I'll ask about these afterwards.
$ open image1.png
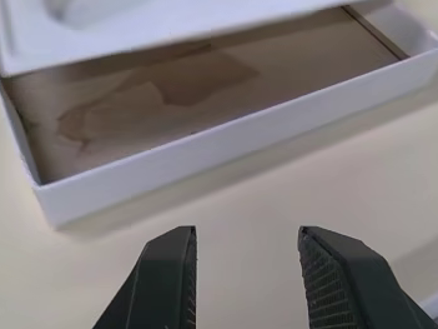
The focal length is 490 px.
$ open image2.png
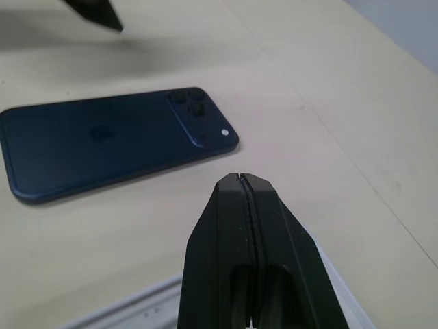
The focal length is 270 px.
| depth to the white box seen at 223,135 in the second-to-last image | 185 mm |
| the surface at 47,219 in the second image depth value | 152 mm |
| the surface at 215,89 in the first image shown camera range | 221 mm |
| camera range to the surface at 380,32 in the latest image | 518 mm |
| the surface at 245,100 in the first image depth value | 217 mm |
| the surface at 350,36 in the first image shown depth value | 247 mm |
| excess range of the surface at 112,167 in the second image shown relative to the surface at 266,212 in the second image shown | 108 mm |
